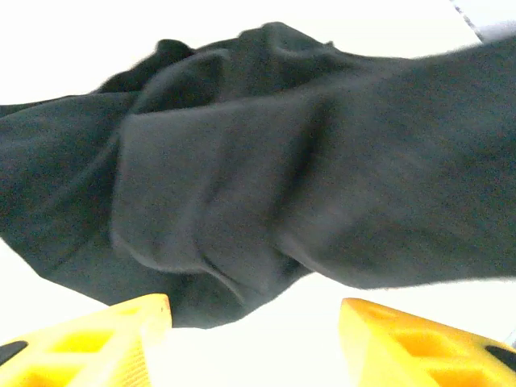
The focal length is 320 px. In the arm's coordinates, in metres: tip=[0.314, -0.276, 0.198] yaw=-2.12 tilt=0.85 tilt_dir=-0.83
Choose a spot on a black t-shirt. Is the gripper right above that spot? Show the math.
Black t-shirt: at (231, 168)
Spot straight below the gripper: (195, 311)
Offset right in the image: about -0.003 m
Offset up in the image: about 0.055 m
Image right, in the arm's axes = (cos(yaw), sin(yaw)) = (cos(-2.12), sin(-2.12)) = (-0.522, -0.853)
Image up, in the arm's axes = (-sin(yaw), cos(yaw)) = (0.853, -0.522)
Move = offset right * image right + offset up * image up = -0.003 * (-0.522, -0.853) + 0.055 * (0.853, -0.522) = (0.048, -0.026) m
New position = tip + move = (0.314, -0.276) + (0.048, -0.026) = (0.362, -0.302) m
Distance to move = sqrt(0.048^2 + (-0.026)^2) = 0.055 m
Lined up (within 0.02 m)? 0.055 >= 0.02, so no
